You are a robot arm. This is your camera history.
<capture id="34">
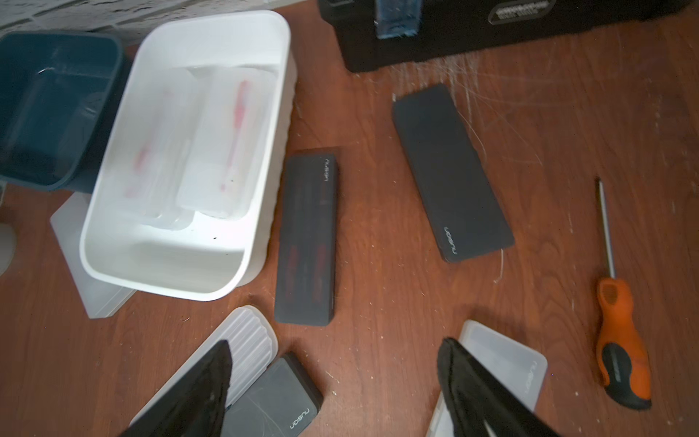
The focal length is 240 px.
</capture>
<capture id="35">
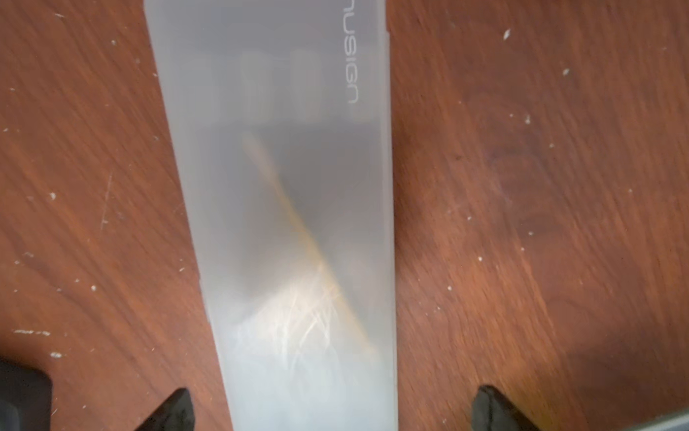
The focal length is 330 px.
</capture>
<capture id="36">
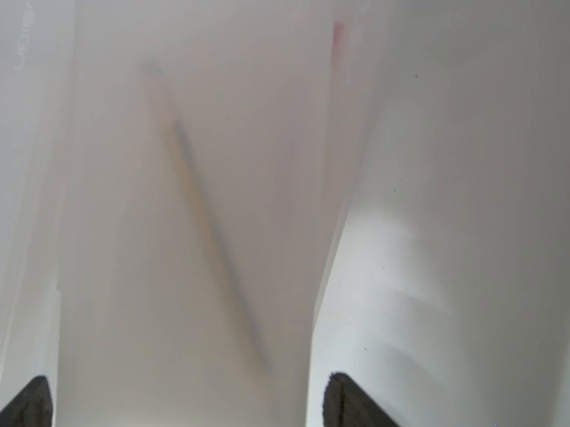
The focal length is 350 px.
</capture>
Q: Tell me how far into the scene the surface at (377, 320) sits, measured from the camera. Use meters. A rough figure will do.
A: 0.17
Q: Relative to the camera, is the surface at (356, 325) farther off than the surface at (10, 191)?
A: yep
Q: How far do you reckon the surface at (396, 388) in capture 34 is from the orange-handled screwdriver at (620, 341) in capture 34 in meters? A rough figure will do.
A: 0.21
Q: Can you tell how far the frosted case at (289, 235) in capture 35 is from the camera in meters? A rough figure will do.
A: 0.12
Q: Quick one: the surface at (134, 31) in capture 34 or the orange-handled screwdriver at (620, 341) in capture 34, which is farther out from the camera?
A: surface at (134, 31) in capture 34
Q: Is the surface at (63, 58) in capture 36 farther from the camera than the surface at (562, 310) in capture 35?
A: nope
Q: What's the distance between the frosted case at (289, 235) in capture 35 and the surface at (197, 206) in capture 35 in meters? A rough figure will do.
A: 0.03
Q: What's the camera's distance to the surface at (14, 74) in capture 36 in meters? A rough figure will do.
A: 0.11
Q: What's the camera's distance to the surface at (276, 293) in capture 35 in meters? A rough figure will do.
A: 0.12
